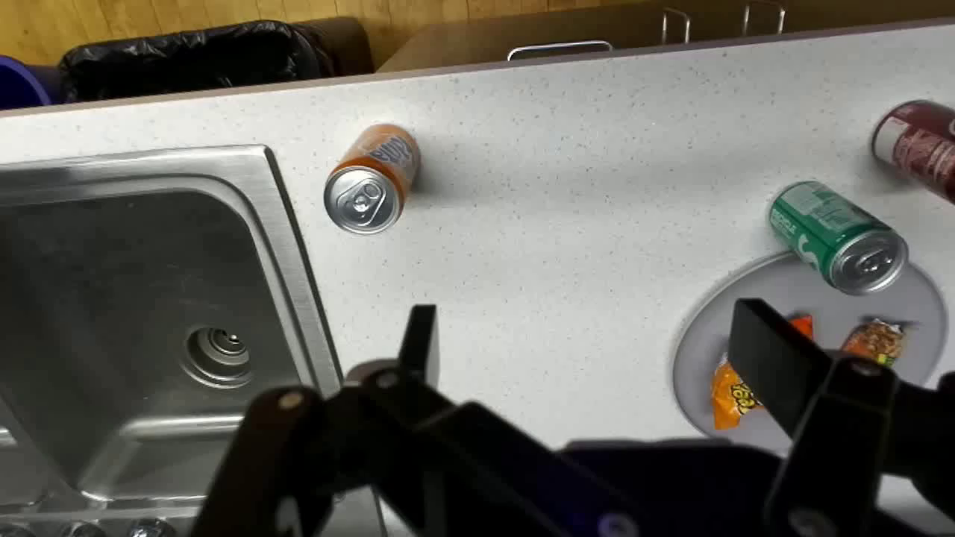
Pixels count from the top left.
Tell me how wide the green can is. 2.2 inches
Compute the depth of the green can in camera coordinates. 15.7 inches
